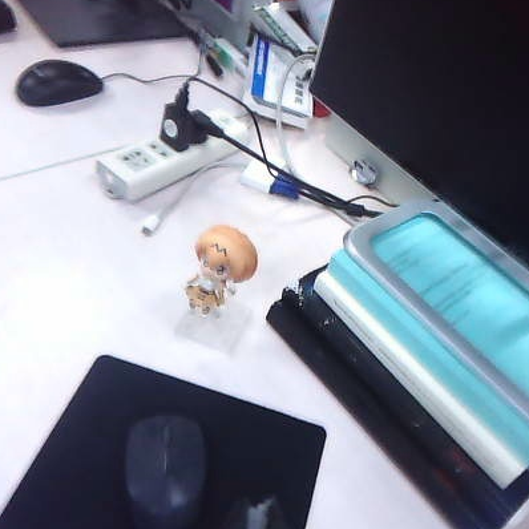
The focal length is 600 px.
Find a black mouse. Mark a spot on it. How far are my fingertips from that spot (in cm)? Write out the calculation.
Where the fingertips would meet: pixel (255, 511), depth ≈ 9.6 cm
Black mouse: pixel (55, 81), depth ≈ 78.2 cm
Forward = object depth - fingertip depth = 78.2 - 9.6 = 68.6 cm
Right of the fingertips ≈ -32.2 cm
Down from the fingertips ≈ -28.7 cm
Straight-line distance = sqrt(forward^2 + right^2 + down^2) = sqrt(68.6^2 + (-32.2)^2 + (-28.7)^2) = 81.0 cm
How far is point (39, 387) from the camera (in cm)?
52.3
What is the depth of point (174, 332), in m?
0.59
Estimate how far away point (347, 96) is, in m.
0.57
